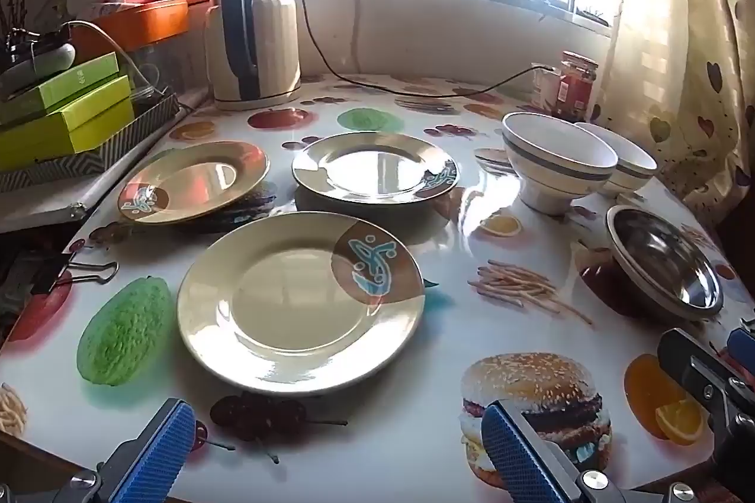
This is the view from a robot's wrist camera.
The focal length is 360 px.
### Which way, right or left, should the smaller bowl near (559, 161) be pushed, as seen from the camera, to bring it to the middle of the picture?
Left.

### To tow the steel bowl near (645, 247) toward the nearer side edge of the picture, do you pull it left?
No.

